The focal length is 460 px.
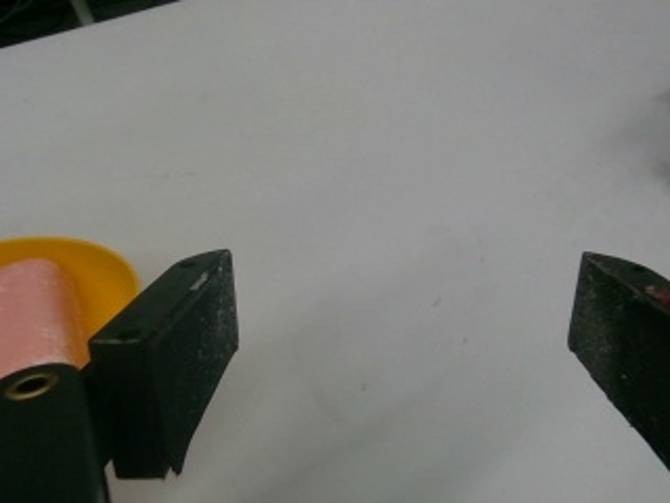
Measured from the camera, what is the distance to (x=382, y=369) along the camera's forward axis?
0.20 metres

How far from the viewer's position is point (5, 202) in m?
0.25

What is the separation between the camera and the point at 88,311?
169 mm

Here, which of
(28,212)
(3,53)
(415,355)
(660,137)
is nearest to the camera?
(415,355)

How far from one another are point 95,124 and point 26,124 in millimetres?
40

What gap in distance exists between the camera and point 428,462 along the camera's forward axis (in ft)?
0.58

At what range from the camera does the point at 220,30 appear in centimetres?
34.5

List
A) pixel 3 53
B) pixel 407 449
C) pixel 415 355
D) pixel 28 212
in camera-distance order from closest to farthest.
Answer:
pixel 407 449, pixel 415 355, pixel 28 212, pixel 3 53

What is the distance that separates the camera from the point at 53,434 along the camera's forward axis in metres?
0.06

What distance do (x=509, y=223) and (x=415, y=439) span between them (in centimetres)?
12.9

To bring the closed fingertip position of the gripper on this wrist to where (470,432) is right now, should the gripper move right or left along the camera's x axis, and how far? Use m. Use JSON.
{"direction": "right", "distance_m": 0.040}

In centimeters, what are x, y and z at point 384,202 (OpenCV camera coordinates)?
(2.8, -2.7, 25.3)

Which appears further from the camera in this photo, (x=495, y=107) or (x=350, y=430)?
(x=495, y=107)

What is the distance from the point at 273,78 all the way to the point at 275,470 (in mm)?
246

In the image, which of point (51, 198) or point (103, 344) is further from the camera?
point (51, 198)

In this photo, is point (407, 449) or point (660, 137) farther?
point (660, 137)

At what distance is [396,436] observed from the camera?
7.16 inches

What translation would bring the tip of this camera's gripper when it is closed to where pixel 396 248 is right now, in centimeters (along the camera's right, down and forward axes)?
(1.6, -0.9, 12.2)

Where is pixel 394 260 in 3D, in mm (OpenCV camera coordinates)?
(31, 5, 230)

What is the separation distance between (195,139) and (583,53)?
0.30 meters

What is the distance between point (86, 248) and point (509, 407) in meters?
0.18

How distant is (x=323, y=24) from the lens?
0.35 m

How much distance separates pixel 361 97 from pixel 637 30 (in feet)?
0.85

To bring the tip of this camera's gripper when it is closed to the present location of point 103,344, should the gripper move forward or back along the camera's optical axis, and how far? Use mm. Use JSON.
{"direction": "back", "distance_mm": 48}

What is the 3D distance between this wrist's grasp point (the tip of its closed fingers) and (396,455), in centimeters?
9.8

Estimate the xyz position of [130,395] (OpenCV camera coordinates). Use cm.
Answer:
(-2.9, 2.1, 6.7)

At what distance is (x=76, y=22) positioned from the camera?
1.34 m
